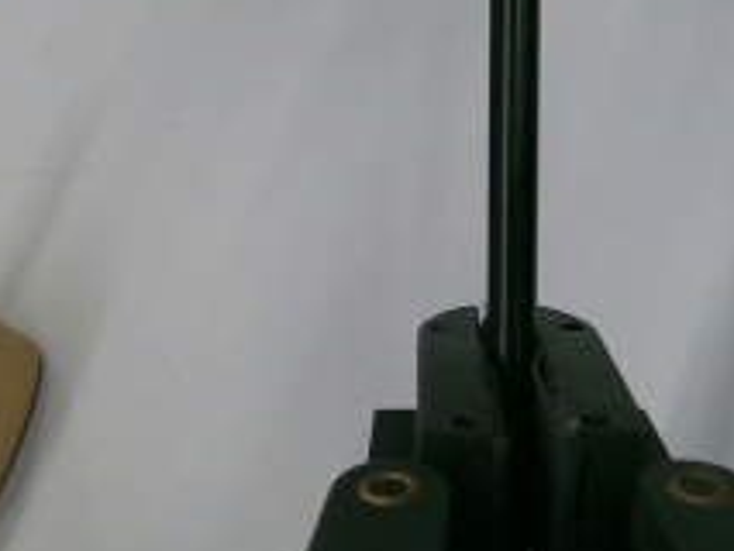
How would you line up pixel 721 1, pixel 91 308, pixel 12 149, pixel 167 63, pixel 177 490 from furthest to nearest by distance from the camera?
pixel 12 149 → pixel 167 63 → pixel 91 308 → pixel 177 490 → pixel 721 1

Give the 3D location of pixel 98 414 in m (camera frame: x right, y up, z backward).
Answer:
(-0.084, -0.044, -0.240)

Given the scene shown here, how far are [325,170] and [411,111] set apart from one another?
31mm

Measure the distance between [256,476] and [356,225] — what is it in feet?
0.245

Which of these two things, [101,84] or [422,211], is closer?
[422,211]

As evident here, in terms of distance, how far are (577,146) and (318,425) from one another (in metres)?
0.098

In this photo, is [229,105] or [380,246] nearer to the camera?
[380,246]

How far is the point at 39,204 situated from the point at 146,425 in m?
0.116

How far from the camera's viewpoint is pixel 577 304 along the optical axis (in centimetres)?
17.2

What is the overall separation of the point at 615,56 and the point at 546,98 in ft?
0.066

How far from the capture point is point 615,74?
0.626ft

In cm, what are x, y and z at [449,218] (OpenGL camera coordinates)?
(2.2, 1.5, -20.0)

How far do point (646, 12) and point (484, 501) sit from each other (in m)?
0.162

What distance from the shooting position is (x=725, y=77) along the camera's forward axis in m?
0.175

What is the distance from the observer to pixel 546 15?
20.9cm

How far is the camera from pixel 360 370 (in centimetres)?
19.6

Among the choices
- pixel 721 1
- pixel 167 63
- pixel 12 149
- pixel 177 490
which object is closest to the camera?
pixel 721 1

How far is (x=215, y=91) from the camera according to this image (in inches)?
10.63

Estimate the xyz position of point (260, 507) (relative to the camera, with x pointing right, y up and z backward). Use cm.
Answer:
(-2.8, -6.1, -19.6)

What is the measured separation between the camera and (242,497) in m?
0.200

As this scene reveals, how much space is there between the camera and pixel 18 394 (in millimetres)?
247

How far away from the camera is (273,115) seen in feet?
0.819

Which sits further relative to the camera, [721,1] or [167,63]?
[167,63]
